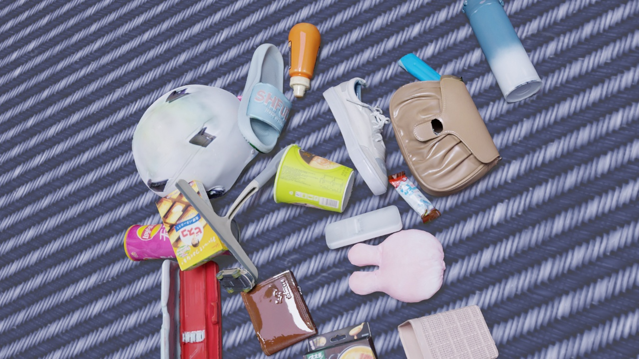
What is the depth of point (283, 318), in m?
0.787
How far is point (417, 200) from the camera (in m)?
0.783
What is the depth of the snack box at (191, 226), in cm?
81.5
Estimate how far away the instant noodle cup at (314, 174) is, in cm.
82.1
